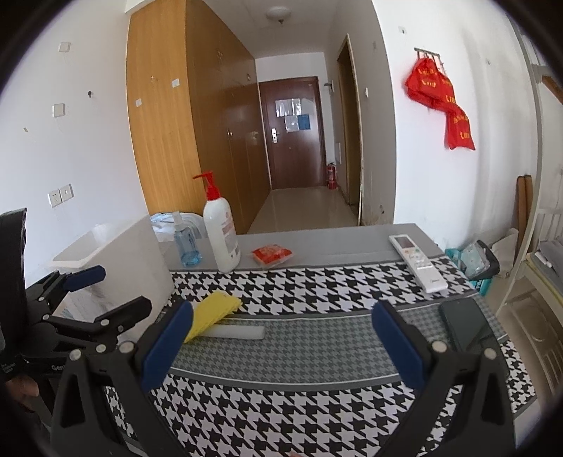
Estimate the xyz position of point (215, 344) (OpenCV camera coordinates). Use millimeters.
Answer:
(-92, 146, 263)

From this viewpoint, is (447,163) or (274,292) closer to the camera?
(274,292)

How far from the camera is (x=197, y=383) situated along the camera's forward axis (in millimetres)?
206

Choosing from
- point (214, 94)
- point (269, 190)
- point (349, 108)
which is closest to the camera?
point (214, 94)

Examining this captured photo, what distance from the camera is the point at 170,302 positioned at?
349 millimetres

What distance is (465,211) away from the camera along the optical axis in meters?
1.14

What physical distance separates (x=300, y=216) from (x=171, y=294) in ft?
7.52

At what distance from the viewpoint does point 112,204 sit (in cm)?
112.8

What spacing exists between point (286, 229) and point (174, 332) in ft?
7.34

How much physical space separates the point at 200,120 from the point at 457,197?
189.0cm

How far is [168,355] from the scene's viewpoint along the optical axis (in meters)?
0.07

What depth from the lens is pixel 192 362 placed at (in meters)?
0.23

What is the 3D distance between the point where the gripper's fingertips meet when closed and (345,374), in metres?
0.16

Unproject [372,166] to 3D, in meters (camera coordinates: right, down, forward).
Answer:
(0.727, -0.585, 1.553)

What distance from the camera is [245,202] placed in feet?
7.55

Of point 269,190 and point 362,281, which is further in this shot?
point 269,190

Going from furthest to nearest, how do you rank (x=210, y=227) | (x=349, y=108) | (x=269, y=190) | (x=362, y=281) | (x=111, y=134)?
(x=269, y=190) > (x=349, y=108) > (x=111, y=134) > (x=210, y=227) > (x=362, y=281)

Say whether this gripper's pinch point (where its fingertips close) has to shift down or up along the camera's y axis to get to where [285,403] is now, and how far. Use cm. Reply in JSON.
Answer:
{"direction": "down", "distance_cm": 13.9}

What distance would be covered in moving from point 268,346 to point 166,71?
1.69 meters

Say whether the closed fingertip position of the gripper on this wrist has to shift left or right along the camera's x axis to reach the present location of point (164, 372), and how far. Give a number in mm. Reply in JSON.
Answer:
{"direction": "left", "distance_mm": 50}

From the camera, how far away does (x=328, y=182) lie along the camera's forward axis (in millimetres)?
3518

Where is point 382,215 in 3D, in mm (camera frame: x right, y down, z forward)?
(742, -175, 1472)

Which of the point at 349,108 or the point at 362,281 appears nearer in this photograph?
the point at 362,281

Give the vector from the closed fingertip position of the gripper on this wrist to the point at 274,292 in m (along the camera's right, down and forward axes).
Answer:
(-0.013, 0.052, 0.223)

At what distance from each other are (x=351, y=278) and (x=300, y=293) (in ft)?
0.31

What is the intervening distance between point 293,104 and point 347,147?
4.843 feet

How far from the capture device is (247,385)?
0.20 metres
